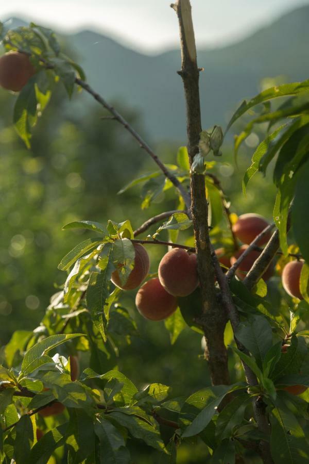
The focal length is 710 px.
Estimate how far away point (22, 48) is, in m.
1.17
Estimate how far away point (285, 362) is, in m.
0.83
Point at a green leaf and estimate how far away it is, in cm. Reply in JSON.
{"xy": [26, 112], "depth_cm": 114.3}
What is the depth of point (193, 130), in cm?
85.1
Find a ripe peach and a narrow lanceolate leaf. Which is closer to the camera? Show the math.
Ripe peach: at (136, 270), depth ≈ 95.5 cm
Narrow lanceolate leaf: at (100, 290), depth ≈ 85.6 cm
Depths: 85.6 < 95.5
Answer: narrow lanceolate leaf
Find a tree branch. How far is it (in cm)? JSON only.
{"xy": [137, 138], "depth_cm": 110.8}
